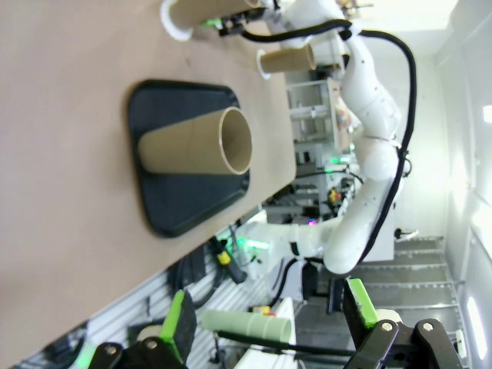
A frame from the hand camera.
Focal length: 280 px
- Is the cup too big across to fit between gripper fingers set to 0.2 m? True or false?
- False
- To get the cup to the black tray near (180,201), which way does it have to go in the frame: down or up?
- Down
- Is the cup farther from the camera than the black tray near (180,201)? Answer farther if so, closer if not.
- Closer
